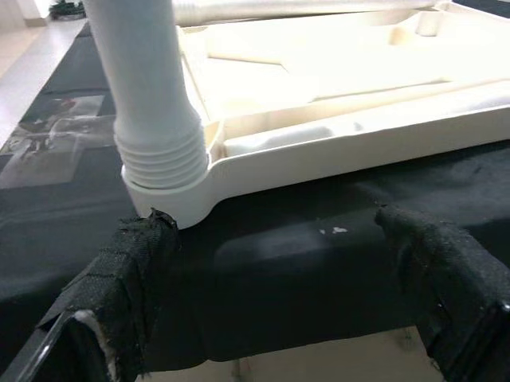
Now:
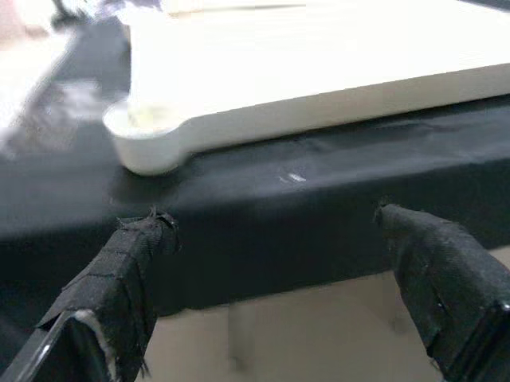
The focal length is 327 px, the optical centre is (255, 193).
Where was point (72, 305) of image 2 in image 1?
on the gripper
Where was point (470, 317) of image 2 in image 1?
on the gripper
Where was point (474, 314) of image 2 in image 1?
on the gripper
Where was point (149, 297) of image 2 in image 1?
on the gripper
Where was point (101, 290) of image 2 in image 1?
on the gripper
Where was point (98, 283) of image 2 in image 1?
on the gripper
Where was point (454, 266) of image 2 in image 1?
on the gripper
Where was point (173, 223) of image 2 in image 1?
on the gripper
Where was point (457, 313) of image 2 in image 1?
on the gripper
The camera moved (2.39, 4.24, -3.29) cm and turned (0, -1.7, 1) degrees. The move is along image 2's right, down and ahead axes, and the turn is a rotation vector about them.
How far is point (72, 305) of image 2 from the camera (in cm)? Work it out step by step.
Match in image 1: it moves with the camera, so can't triangulate
Depth by eye ~ 6.1 cm
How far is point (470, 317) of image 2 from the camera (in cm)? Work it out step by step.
Match in image 1: it moves with the camera, so can't triangulate
Depth by eye ~ 6.4 cm
